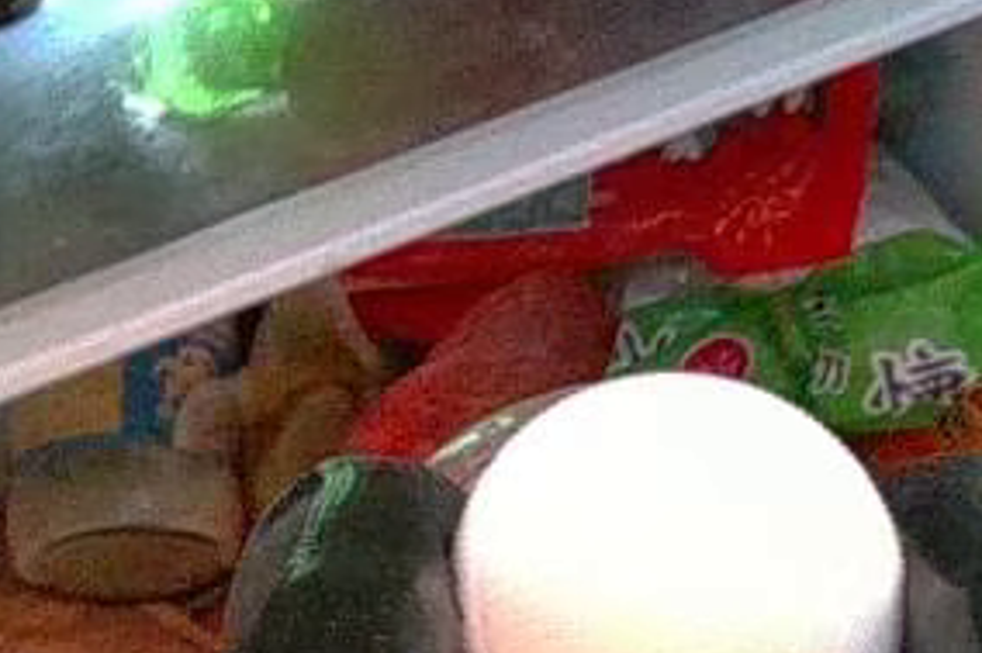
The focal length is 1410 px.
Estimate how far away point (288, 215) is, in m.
0.38
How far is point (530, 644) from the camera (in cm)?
8.5
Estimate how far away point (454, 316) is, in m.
0.49
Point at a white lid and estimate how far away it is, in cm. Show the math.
Position in the image: (672, 551)
Edge pixels: (465, 599), (900, 599)
Size in pixels = 900 − 465 = 435 px
Real size ≈ 2.7 cm
Distance = focal length × real size ÷ size in pixels = 1410 × 2.7 ÷ 435 = 8.8 cm
